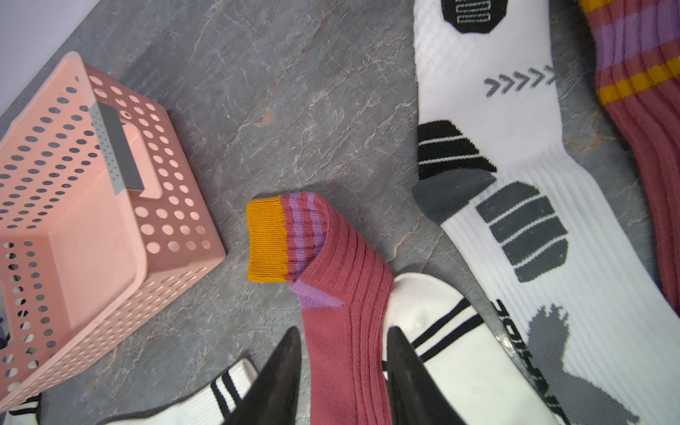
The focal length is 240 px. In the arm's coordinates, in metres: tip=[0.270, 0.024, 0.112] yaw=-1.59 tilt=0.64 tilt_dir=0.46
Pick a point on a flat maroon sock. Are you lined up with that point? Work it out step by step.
Flat maroon sock: pixel (342, 280)
Going straight down, the gripper lands at: (380, 291)
Offset right in the picture ~ -0.027 m
Offset up in the picture ~ 0.007 m
Picture right, in the arm's axes = (cos(yaw), sin(yaw)) = (cos(-1.59), sin(-1.59)) = (-0.019, -1.000)
Picture up, in the arm's axes = (-sin(yaw), cos(yaw)) = (1.000, -0.019)
Move = offset right * picture right + offset up * picture up = -0.027 * (-0.019, -1.000) + 0.007 * (1.000, -0.019) = (0.008, 0.027) m
New position = tip + move = (0.270, 0.024) + (0.008, 0.027) = (0.278, 0.051) m
Distance to move = sqrt(0.008**2 + 0.027**2) = 0.028 m
Lined up (within 0.02 m)? 0.028 >= 0.02, so no
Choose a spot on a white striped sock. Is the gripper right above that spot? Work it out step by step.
White striped sock: pixel (449, 353)
Going straight down, the gripper lands at: (380, 291)
Offset right in the picture ~ 0.047 m
Offset up in the picture ~ -0.040 m
Picture right, in the arm's axes = (cos(yaw), sin(yaw)) = (cos(-1.59), sin(-1.59)) = (-0.019, -1.000)
Picture up, in the arm's axes = (-sin(yaw), cos(yaw)) = (1.000, -0.019)
Move = offset right * picture right + offset up * picture up = 0.047 * (-0.019, -1.000) + (-0.040) * (1.000, -0.019) = (-0.041, -0.046) m
New position = tip + move = (0.270, 0.024) + (-0.041, -0.046) = (0.229, -0.022) m
Distance to move = sqrt((-0.041)**2 + (-0.046)**2) = 0.062 m
Lined up (within 0.02 m)? 0.062 >= 0.02, so no
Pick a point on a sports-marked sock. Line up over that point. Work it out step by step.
Sports-marked sock: pixel (515, 191)
Going straight down, the gripper lands at: (380, 291)
Offset right in the picture ~ 0.087 m
Offset up in the picture ~ 0.067 m
Picture right, in the arm's axes = (cos(yaw), sin(yaw)) = (cos(-1.59), sin(-1.59)) = (-0.019, -1.000)
Picture up, in the arm's axes = (-sin(yaw), cos(yaw)) = (1.000, -0.019)
Move = offset right * picture right + offset up * picture up = 0.087 * (-0.019, -1.000) + 0.067 * (1.000, -0.019) = (0.065, -0.088) m
New position = tip + move = (0.270, 0.024) + (0.065, -0.088) = (0.335, -0.064) m
Distance to move = sqrt(0.065**2 + (-0.088)**2) = 0.109 m
Already lined up (within 0.02 m)? 0.109 >= 0.02, so no
